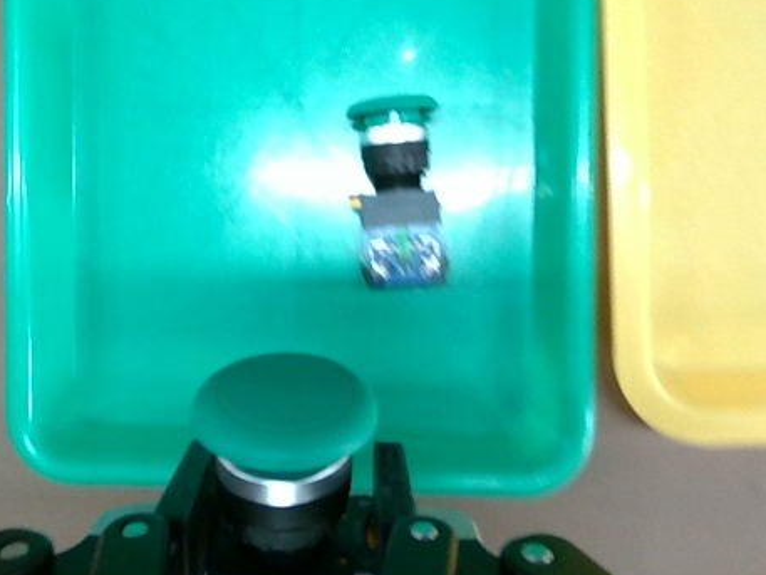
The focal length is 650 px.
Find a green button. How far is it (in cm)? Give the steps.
Pixel: (284, 411)
Edge pixels: (191, 414), (376, 414)
Span in the image = 376 - 191 = 185 px
True span ≈ 3.7 cm
Depth = focal length · true span / span in the image = 650 · 3.7 / 185 = 13.0 cm
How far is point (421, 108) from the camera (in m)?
0.27
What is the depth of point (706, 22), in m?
0.28
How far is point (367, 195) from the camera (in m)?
0.27
